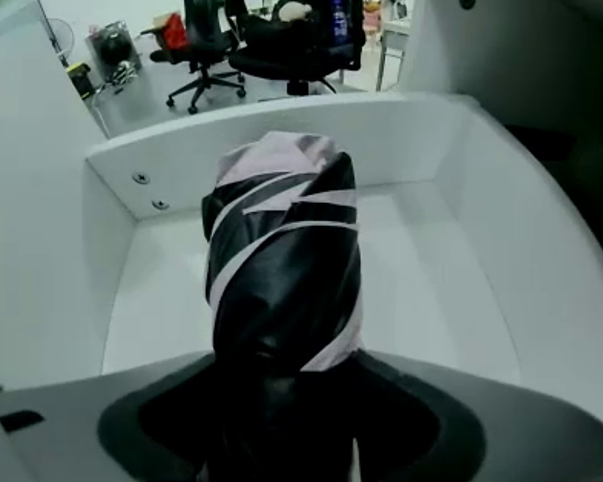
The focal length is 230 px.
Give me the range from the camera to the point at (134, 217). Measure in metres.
~0.172 m.
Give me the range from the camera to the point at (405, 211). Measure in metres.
~0.168 m.
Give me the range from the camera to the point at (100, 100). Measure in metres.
~1.923 m.
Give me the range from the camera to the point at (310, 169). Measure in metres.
~0.089 m.
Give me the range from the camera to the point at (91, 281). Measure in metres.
~0.125 m.
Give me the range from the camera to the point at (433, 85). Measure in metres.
~0.139 m.
